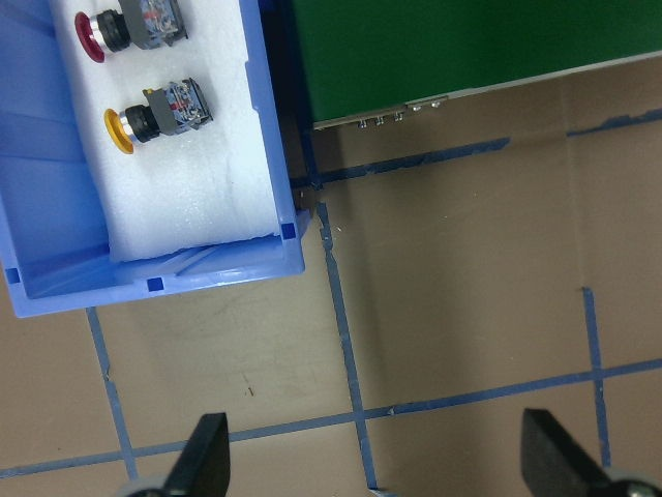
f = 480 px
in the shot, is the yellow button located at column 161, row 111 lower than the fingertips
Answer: No.
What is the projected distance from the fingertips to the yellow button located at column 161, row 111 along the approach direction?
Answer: 24.7 cm.
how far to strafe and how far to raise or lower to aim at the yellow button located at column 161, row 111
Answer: Left 15.4 cm and up 14.4 cm.
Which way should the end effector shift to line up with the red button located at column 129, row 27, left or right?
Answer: Left.
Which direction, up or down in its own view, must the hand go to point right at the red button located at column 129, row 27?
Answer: Up.
